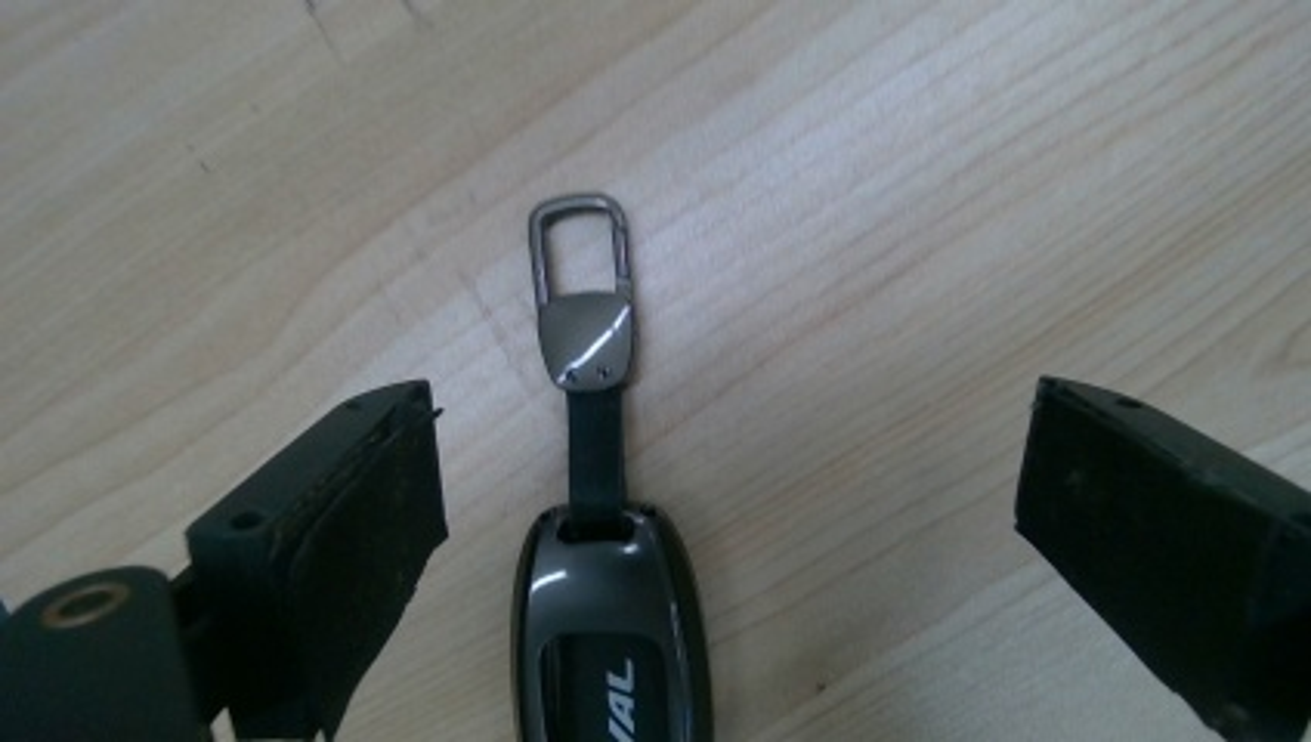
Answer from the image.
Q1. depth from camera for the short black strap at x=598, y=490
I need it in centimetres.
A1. 13.8 cm.

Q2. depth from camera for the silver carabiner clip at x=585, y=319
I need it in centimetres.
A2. 14.2 cm.

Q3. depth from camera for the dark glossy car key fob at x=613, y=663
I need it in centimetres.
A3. 13.6 cm.

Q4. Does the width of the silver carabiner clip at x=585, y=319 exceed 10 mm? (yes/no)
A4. Yes.

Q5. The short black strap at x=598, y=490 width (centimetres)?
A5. 1.1 cm.

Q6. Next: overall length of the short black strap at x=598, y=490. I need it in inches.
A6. 1.2 in.

